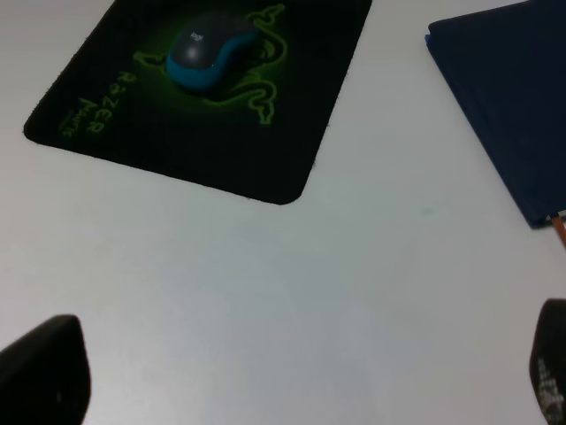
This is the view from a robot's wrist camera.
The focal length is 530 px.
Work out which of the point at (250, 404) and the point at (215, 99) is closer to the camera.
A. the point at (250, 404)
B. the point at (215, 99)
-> A
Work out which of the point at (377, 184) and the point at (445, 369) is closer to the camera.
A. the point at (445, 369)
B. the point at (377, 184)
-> A
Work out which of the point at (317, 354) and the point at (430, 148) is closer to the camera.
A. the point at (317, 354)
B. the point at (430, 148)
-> A
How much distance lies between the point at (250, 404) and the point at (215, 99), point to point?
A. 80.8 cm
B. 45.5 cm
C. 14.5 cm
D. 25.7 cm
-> D
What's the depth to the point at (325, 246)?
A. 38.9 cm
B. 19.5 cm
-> A
